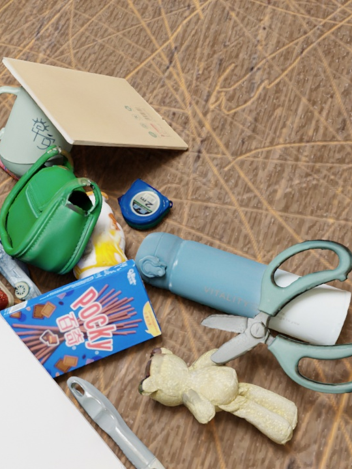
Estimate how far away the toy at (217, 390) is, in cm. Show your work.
Edges: (150, 357), (293, 429)
Actual size parallel to the image plane ≈ 16.0 cm
Size in pixels = √((293 - 150)² + (429 - 357)²) = 160 px
Focal length ≈ 600 px
Depth = focal length × actual size / size in pixels = 600 × 16.0 / 160 = 60.0 cm
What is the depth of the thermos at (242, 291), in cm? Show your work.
Edges: (136, 252), (344, 321)
Actual size parallel to the image plane ≈ 23.3 cm
Size in pixels = √((344 - 136)² + (321 - 252)²) = 219 px
Depth = focal length × actual size / size in pixels = 600 × 23.3 / 219 = 63.8 cm
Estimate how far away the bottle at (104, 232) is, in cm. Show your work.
Edges: (106, 195), (75, 278)
Actual size parallel to the image plane ≈ 10.1 cm
Size in pixels = √((106 - 75)² + (278 - 195)²) = 89 px
Depth = focal length × actual size / size in pixels = 600 × 10.1 / 89 = 68.1 cm
